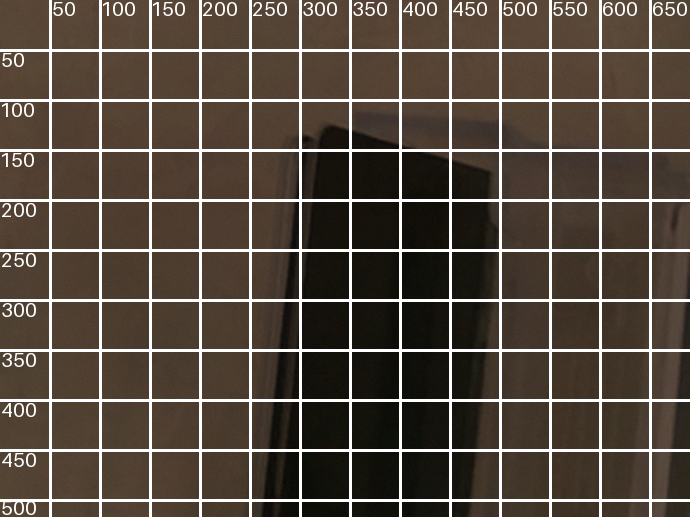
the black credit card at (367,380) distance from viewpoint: 12.6 cm.
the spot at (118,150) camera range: 24.9 cm.
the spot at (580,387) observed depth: 22.0 cm.
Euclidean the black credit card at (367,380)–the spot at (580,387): 10.9 cm.
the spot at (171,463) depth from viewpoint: 24.4 cm.
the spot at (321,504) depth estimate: 11.8 cm.
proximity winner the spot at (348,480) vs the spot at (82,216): The spot at (348,480).
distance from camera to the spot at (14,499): 25.3 cm.
